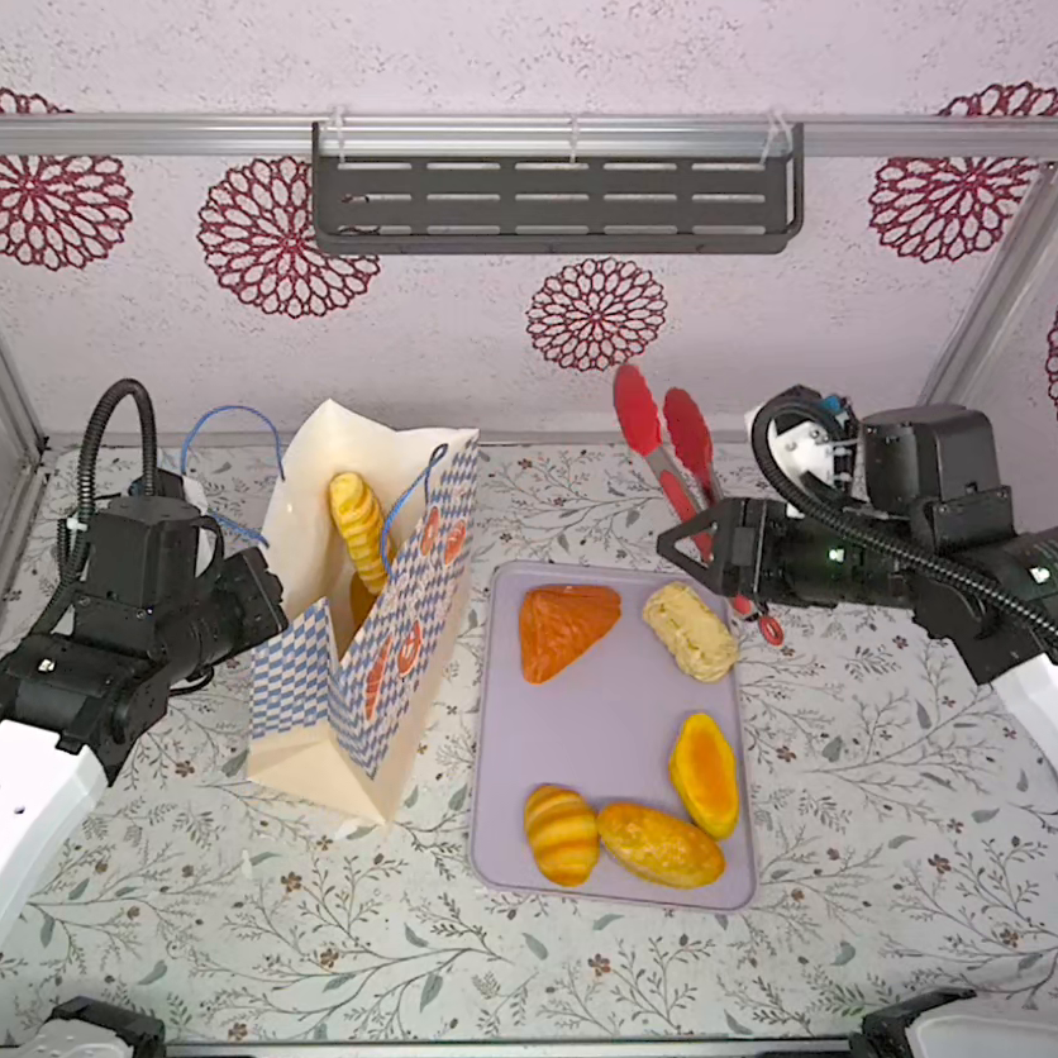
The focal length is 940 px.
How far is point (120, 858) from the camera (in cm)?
88.9
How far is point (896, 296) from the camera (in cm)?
112.6
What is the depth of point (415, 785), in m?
0.936
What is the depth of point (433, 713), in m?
0.989
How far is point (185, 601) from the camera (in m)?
0.592
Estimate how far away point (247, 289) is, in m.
1.110
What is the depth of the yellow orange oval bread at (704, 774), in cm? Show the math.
Opposite edges: (698, 713), (710, 835)
True size ≈ 12.0 cm
Size in pixels = √((710 - 698)² + (835 - 713)²) = 123 px
Depth = focal length · true size / size in pixels = 940 · 12.0 / 123 = 91.7 cm
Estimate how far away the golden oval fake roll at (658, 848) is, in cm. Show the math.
Opposite edges: (596, 820), (720, 875)
True size ≈ 11.6 cm
Size in pixels = √((720 - 596)² + (875 - 820)²) = 136 px
Depth = focal length · true size / size in pixels = 940 · 11.6 / 136 = 80.2 cm
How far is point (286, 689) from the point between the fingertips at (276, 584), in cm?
9.1
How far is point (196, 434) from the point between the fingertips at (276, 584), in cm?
13.7
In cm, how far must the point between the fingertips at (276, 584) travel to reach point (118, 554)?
23.2
